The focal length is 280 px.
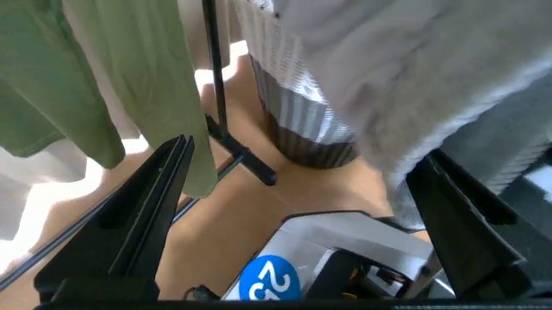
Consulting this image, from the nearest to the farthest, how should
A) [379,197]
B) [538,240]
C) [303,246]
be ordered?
[538,240], [303,246], [379,197]

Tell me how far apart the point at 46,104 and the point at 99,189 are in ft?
1.806

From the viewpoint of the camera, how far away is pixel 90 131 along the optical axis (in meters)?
0.336

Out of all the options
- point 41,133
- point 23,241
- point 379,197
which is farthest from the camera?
point 379,197

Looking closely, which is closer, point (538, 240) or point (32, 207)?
point (538, 240)

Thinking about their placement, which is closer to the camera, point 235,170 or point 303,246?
point 303,246

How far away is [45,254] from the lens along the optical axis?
0.675 meters

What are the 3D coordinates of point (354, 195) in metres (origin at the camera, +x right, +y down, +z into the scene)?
(0.252, 0.127, 0.865)

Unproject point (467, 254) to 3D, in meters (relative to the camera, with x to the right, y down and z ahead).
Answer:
(0.072, 0.037, 0.103)

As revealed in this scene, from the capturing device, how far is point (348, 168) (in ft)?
2.962

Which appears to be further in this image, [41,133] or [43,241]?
[43,241]

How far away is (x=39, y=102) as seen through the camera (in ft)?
0.894

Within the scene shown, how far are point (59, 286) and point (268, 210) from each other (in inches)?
29.36

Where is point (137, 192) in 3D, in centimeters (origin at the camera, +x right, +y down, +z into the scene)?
(-5.4, 1.5, 11.4)

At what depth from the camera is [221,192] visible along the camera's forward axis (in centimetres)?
81.8

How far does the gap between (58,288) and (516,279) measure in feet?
0.449

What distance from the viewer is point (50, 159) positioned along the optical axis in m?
0.626

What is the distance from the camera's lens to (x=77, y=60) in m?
0.261

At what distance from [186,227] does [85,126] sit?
1.615 ft

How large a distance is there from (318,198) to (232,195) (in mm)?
256

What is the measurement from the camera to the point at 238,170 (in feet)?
2.805

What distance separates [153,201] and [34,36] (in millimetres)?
211

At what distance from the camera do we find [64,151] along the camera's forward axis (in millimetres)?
648
